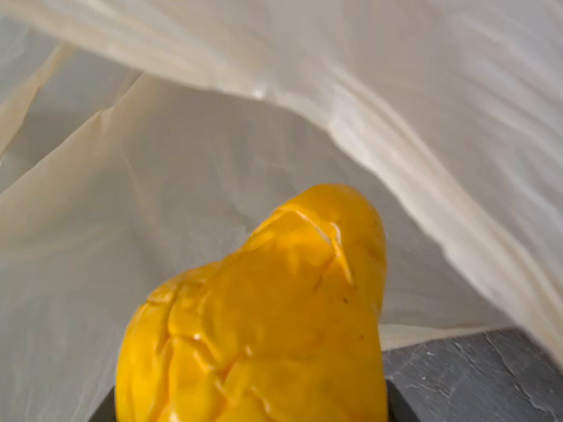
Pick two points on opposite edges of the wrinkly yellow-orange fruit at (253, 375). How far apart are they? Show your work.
Actual size ≈ 5.2 cm
Edge pixels: (116, 379), (383, 373)
Apparent size = √((383 - 116)² + (379 - 373)²) = 267 px
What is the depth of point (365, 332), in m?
0.085
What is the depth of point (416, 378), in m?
0.182
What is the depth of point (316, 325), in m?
0.081
